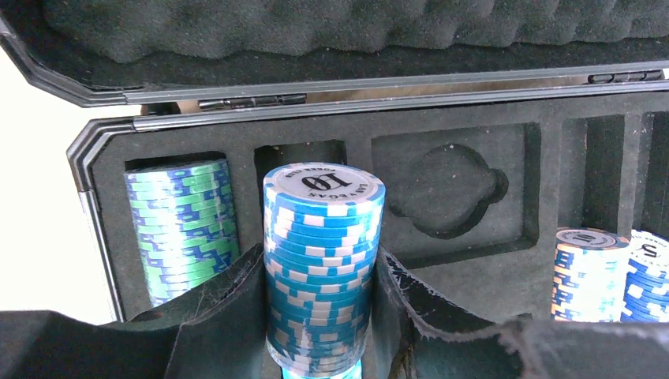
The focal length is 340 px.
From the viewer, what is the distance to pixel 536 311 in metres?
0.193

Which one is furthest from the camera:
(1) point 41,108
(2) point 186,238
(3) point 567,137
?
(3) point 567,137

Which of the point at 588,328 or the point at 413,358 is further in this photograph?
the point at 413,358

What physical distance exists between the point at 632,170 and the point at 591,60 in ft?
0.227

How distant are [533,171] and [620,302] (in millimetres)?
86

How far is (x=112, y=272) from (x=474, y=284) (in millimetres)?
172

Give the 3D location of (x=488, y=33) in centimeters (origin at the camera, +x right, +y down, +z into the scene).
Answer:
(6.8, -7.2, 15.3)

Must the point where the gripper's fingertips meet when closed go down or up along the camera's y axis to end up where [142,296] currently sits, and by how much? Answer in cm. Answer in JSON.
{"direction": "down", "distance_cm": 2.0}

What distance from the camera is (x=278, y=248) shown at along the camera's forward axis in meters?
0.104

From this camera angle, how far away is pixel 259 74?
134 millimetres

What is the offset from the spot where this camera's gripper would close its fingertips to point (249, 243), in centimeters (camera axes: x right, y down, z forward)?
(-3.2, -0.3, 0.2)

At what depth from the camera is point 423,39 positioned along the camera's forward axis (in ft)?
0.484

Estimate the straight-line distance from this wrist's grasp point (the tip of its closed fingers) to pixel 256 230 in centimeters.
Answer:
3.0

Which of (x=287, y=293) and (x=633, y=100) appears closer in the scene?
(x=287, y=293)

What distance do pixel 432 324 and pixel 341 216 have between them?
0.041 meters

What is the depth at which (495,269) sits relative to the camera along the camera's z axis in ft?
0.592

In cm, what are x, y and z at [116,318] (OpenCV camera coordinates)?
(-9.5, 5.4, 14.3)

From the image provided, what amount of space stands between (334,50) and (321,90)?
18mm

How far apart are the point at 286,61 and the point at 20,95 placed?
136 mm

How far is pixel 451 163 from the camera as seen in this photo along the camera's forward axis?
186 millimetres

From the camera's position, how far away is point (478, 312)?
184 mm

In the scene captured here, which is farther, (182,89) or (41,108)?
(41,108)

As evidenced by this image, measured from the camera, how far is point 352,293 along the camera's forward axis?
0.352 feet

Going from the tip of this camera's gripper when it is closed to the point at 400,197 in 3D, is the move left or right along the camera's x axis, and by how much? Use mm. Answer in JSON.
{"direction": "right", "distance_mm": 40}

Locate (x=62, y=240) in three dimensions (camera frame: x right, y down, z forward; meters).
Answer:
(-0.149, 0.026, 0.180)

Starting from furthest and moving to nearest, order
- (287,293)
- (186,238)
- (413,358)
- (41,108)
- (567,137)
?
(567,137)
(41,108)
(186,238)
(287,293)
(413,358)

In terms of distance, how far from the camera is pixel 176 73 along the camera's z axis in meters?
0.128
